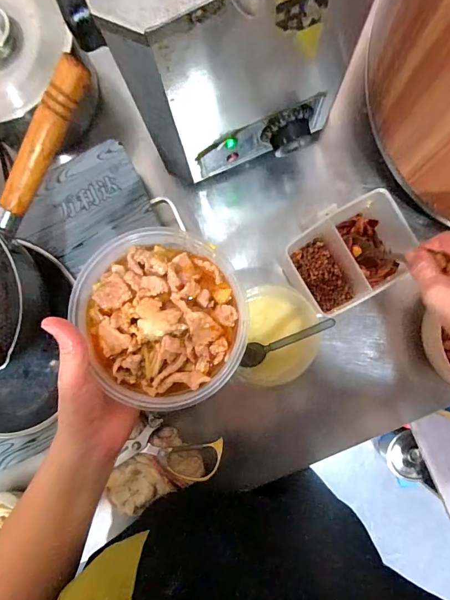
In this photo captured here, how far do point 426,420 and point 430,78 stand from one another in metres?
0.771

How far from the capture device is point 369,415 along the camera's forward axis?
0.471m

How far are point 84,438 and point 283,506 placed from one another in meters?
0.264

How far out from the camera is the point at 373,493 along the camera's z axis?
3.655ft

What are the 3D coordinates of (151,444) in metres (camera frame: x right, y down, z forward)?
(-0.091, 0.183, 0.445)

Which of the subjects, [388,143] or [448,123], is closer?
[448,123]

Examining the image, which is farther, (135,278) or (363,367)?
(363,367)

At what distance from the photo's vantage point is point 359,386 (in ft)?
1.556

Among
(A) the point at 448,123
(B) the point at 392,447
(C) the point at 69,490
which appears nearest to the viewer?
(C) the point at 69,490

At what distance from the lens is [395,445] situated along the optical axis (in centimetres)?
108.4

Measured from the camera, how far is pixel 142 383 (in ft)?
1.032

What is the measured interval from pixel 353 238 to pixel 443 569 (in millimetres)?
1212

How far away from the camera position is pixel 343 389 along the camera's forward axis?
47.8cm

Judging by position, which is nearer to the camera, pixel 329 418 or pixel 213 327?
pixel 213 327

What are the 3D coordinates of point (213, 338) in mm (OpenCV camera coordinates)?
(-10, 35, 317)

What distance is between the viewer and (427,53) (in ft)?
1.082

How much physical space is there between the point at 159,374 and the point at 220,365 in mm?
53

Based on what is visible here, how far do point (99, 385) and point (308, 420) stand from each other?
11.40 inches

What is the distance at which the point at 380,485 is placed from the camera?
3.677 feet

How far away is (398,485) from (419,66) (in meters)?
1.177

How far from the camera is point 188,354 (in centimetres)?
31.0

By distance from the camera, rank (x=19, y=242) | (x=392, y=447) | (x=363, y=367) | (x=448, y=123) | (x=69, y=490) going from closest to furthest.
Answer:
1. (x=69, y=490)
2. (x=448, y=123)
3. (x=19, y=242)
4. (x=363, y=367)
5. (x=392, y=447)

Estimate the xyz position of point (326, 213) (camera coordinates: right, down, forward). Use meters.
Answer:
(0.102, -0.081, 0.404)
